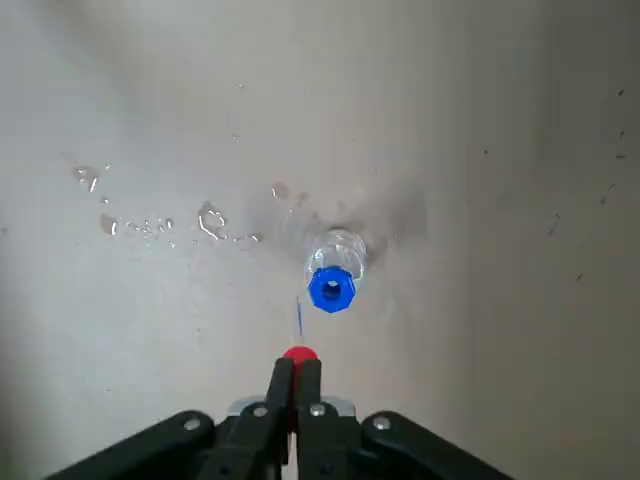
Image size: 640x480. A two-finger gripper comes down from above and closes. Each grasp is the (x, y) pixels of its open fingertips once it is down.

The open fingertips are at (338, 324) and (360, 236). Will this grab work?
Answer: Yes

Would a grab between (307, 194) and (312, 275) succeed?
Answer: No

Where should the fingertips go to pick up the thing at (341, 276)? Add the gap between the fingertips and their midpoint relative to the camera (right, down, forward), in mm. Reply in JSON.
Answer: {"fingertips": [[301, 270], [367, 285]], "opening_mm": 57, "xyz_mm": [11, 31, 323]}

